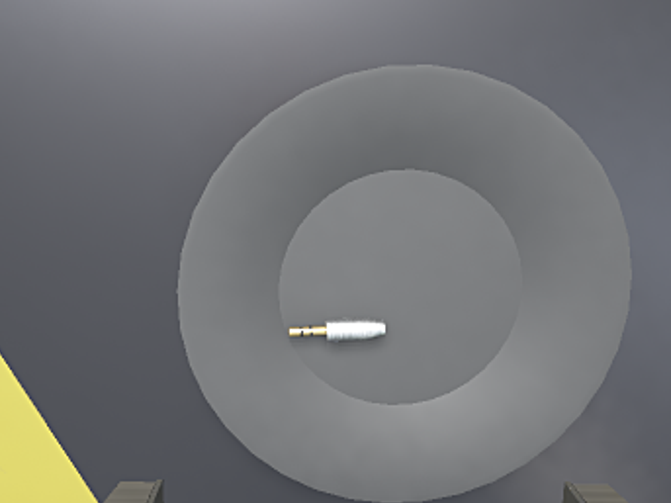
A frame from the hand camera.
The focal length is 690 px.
What's the length of the vector from the plug at x=343, y=329 to the spot at pixel x=357, y=130?
7.0 centimetres
I want to know how far the spot at pixel x=255, y=265 is from the plate at x=421, y=253.
6.0 centimetres
How far from the spot at pixel x=4, y=47 is the spot at pixel x=632, y=251?
23.3 centimetres
For the log: distance between the spot at pixel x=495, y=282 and the spot at pixel x=583, y=26?
9.3 centimetres
How far off is the plate at x=421, y=253 from whoever took this picture?
25.1 centimetres
Estimate the camera's range to the plug at x=343, y=329.
24.7 centimetres
Work out how far the spot at pixel x=357, y=130 is from the camera's viewpoint.
23.2 centimetres
